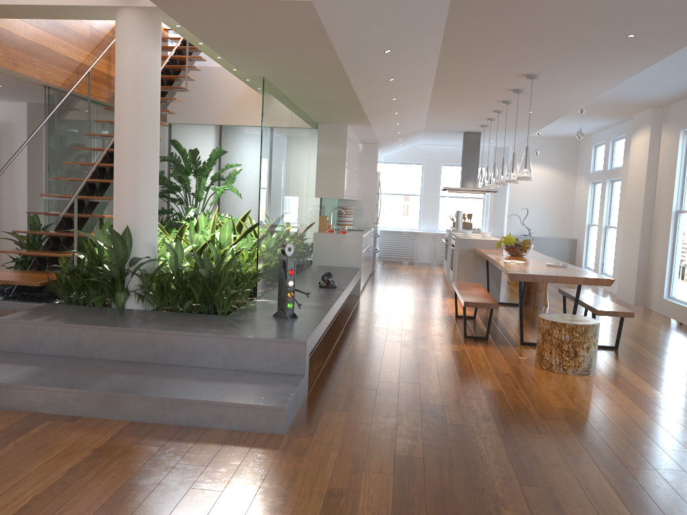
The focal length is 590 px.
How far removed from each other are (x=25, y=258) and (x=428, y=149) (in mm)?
9040

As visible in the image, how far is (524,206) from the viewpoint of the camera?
39.8ft

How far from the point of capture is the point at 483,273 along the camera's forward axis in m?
8.06

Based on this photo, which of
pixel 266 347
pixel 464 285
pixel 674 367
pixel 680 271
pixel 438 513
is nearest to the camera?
pixel 438 513

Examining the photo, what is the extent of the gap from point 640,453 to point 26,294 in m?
4.62

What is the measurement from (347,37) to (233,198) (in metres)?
5.28

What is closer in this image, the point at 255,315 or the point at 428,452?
the point at 428,452

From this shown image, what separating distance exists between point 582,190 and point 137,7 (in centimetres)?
947

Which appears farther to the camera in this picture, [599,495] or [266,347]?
[266,347]

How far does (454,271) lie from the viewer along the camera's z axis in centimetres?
850

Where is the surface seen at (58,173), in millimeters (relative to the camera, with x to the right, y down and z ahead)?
(-3020, -893, 6309)

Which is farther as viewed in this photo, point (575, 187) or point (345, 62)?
point (575, 187)

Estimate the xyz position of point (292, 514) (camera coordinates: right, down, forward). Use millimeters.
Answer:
(-205, 1026, 2373)

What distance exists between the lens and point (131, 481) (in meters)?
2.58

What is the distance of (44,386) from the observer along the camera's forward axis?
130 inches

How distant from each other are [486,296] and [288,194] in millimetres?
2282

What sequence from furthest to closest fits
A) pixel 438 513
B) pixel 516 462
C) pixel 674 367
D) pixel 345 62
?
pixel 674 367, pixel 345 62, pixel 516 462, pixel 438 513

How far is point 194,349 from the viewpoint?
150 inches

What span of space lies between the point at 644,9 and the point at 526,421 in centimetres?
264

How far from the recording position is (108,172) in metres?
6.08

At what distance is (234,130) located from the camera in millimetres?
8701

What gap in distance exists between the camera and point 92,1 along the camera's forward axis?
4.31 metres

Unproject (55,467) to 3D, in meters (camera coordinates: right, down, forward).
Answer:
(-1.30, 0.94, 2.68)
